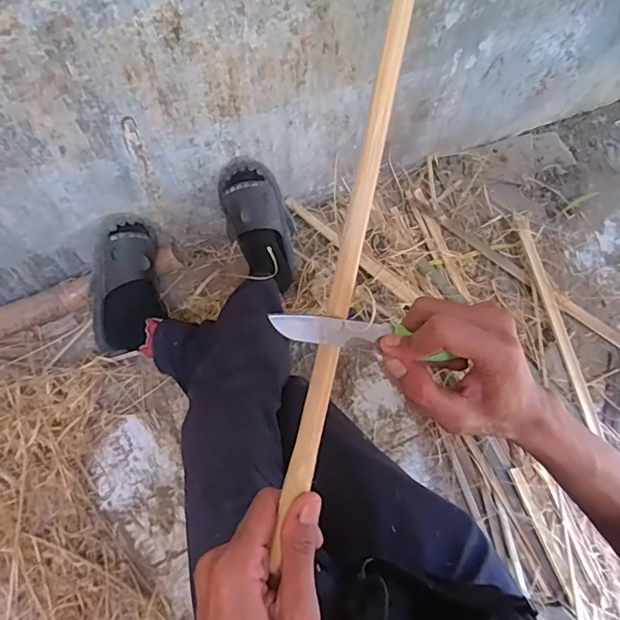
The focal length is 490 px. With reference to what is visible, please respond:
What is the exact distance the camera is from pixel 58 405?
97.8cm

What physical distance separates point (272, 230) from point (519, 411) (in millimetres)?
771

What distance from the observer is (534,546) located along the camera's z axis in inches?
35.23

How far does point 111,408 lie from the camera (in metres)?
1.009

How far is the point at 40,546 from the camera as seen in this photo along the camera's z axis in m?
0.892

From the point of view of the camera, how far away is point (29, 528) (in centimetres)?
89.9

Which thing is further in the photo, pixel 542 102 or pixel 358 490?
pixel 542 102

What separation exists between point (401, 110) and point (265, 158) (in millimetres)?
350

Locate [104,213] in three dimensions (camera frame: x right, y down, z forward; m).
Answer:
(-0.408, -0.194, 0.994)

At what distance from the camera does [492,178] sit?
127.0 cm

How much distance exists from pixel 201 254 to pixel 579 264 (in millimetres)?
937

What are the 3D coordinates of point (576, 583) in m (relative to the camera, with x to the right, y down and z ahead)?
(0.476, 0.486, 0.872)

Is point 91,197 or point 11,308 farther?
point 11,308

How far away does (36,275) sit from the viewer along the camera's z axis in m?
1.078

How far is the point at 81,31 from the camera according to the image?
2.198 ft

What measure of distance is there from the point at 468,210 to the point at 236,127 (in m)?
0.635

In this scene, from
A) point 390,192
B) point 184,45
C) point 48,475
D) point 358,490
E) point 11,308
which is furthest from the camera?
point 390,192

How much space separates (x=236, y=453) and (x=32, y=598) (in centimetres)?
52.9

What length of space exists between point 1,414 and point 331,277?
696 mm

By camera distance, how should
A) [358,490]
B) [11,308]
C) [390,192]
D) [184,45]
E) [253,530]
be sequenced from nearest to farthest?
[253,530]
[358,490]
[184,45]
[11,308]
[390,192]

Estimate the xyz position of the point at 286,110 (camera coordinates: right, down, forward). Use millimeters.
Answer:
(-45, -393, 939)

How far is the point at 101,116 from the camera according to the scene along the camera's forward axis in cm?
80.1

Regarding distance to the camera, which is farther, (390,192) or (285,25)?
(390,192)
